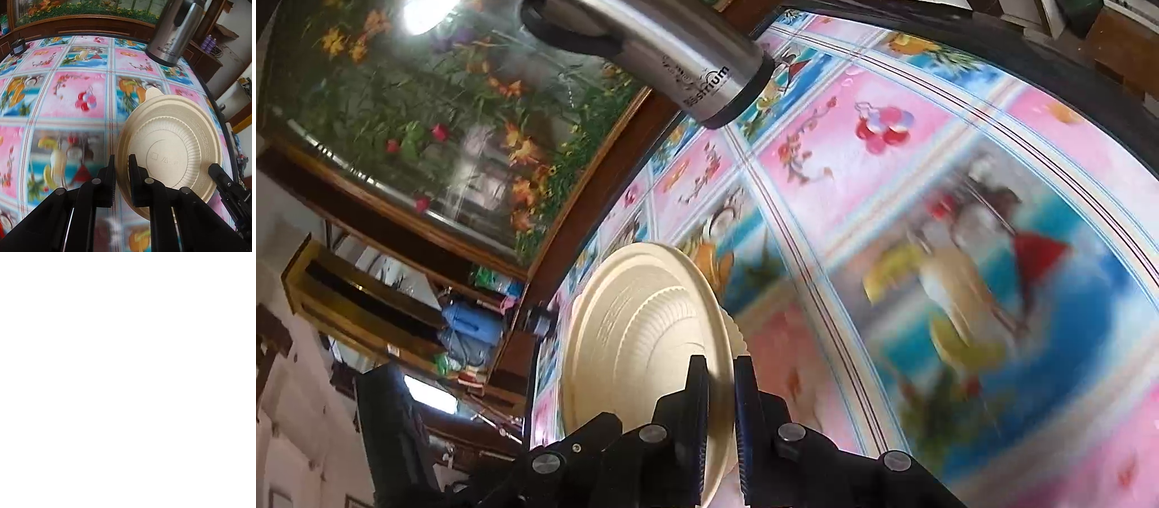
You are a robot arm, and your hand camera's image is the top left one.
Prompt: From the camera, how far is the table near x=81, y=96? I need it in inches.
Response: About 8.4 in.

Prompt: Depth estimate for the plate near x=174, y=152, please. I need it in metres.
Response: About 0.159 m.

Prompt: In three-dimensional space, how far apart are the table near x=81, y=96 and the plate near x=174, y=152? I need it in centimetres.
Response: About 18.9 cm.

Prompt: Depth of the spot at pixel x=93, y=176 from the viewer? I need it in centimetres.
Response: About 15.5 cm.

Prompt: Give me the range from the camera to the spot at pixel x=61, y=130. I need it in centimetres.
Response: About 17.4 cm.

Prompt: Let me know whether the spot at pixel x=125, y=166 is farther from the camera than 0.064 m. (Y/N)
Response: Y.

